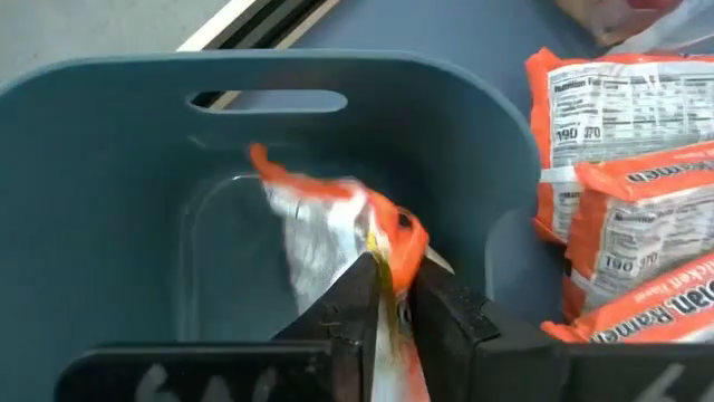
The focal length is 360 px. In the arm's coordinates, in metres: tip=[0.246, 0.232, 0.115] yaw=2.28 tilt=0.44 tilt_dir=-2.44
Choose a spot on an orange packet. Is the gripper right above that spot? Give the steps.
Orange packet: at (643, 219)
Spot straight below the gripper: (393, 267)
Offset right in the picture ≈ 0.115 m
Offset up in the picture ≈ 0.017 m
Picture right, in the arm's axes = (cos(yaw), sin(yaw)) = (cos(2.28), sin(2.28)) = (-0.651, 0.759)
Picture up, in the arm's axes = (-sin(yaw), cos(yaw)) = (-0.759, -0.651)
Move = offset right × picture right + offset up × picture up = 0.115 × (-0.651, 0.759) + 0.017 × (-0.759, -0.651) = (-0.088, 0.076) m
New position = tip + move = (0.246, 0.232) + (-0.088, 0.076) = (0.158, 0.308) m
Length of the move = √((-0.088)² + 0.076²) = 0.116 m
Lined up (within 0.02 m)? 0.116 ≥ 0.02, so no
